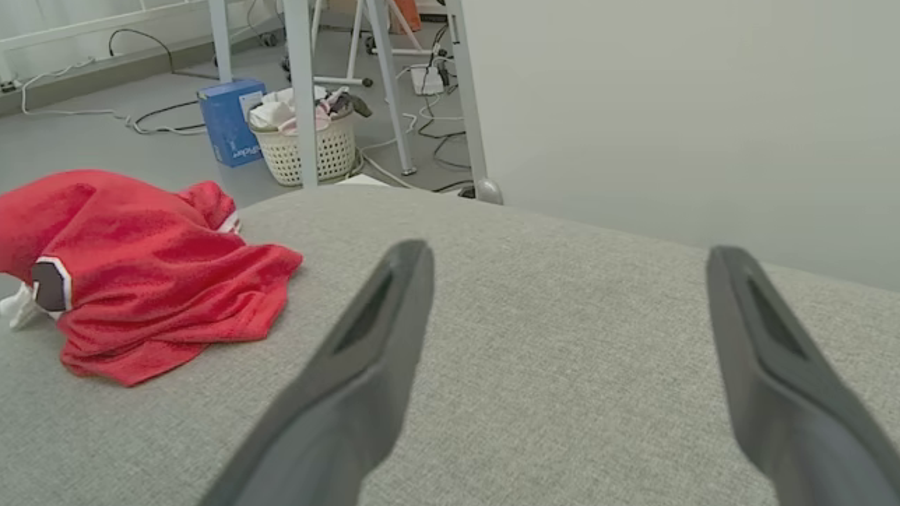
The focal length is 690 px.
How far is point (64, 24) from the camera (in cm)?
277.9
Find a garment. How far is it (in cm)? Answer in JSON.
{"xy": [134, 273], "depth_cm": 36.5}
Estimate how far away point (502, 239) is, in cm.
48.6
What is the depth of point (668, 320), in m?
0.373
